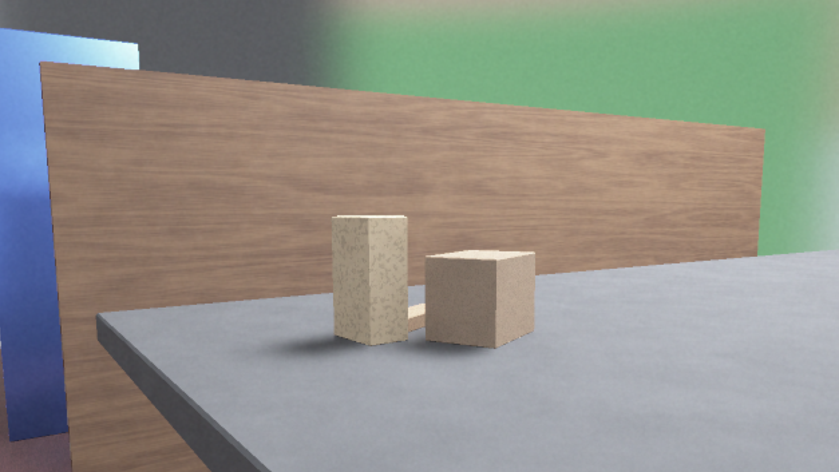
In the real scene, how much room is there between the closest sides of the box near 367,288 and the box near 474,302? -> Approximately 1.3cm.
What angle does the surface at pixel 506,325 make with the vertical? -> Approximately 0 degrees.
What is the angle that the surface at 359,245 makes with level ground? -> Approximately 90 degrees.
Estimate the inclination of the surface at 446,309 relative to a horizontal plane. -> Approximately 90 degrees.
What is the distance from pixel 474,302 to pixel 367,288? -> Approximately 8.0cm.
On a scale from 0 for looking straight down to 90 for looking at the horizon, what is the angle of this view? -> Approximately 87 degrees.
